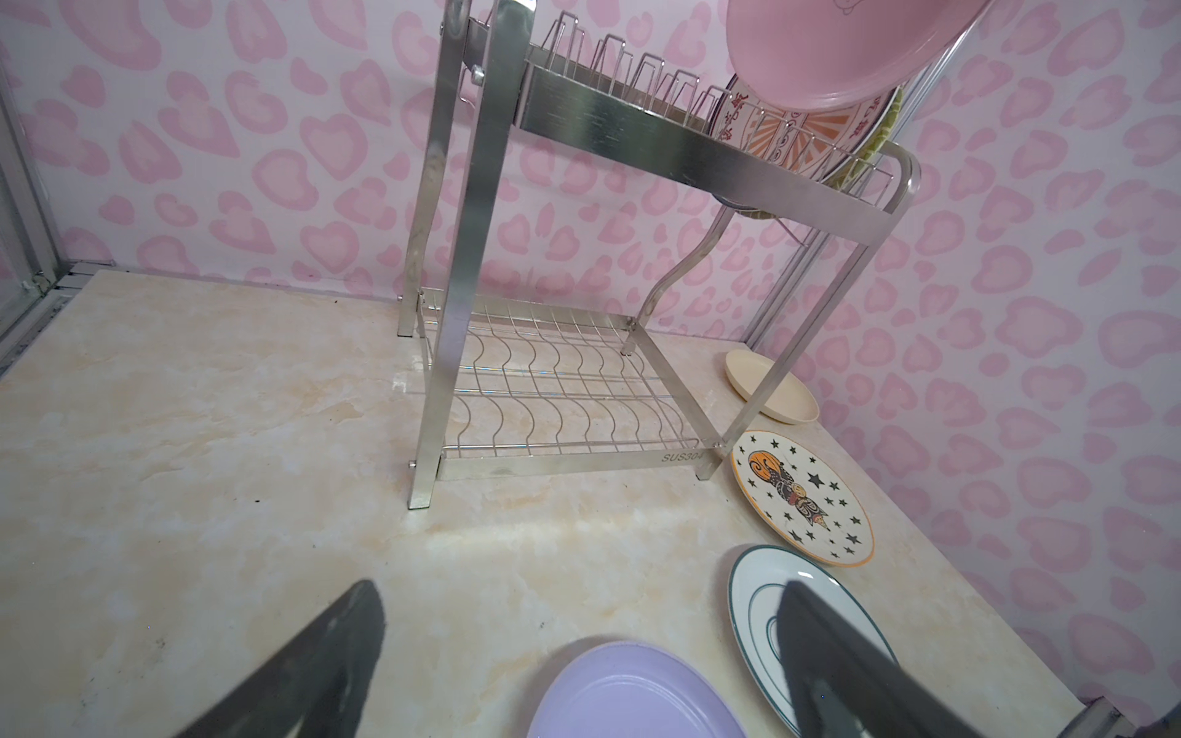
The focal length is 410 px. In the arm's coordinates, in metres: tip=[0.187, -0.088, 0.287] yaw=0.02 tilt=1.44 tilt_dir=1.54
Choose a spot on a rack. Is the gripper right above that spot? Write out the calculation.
Rack: pixel (638, 136)
Going straight down, the gripper lands: below the image
Offset right in the image ≈ 0.021 m
Offset up in the image ≈ 0.240 m
Image right, in the arm's axes = (cos(yaw), sin(yaw)) = (cos(0.02), sin(0.02)) = (1.000, 0.020)
Image up, in the arm's axes = (-sin(yaw), cos(yaw)) = (-0.020, 1.000)
Move = offset right × image right + offset up × image up = 0.021 × (1.000, 0.020) + 0.240 × (-0.020, 1.000) = (0.016, 0.240) m
New position = tip + move = (0.187, -0.088) + (0.016, 0.240) = (0.203, 0.152) m
Distance to move = √(0.016² + 0.240²) = 0.241 m
Lined up (within 0.02 m)? 0.241 ≥ 0.02, so no
